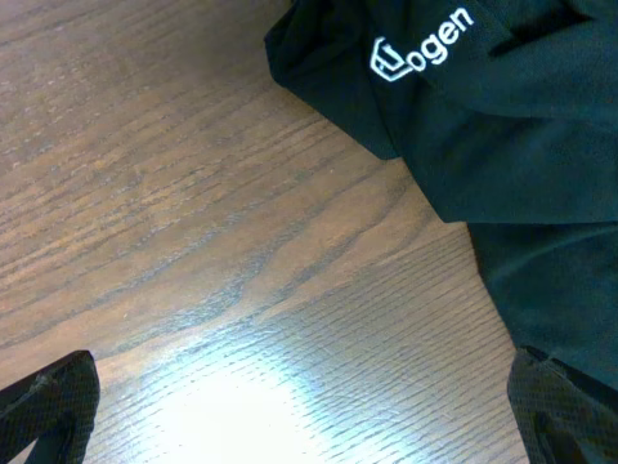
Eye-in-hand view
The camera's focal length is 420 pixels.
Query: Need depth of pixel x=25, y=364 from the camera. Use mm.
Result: 227
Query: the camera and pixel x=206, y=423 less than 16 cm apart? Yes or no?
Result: No.
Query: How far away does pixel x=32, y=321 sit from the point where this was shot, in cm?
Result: 22.6
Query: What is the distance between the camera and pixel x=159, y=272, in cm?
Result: 23.1
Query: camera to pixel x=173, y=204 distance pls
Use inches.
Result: 9.1
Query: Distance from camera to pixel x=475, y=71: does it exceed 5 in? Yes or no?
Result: Yes.
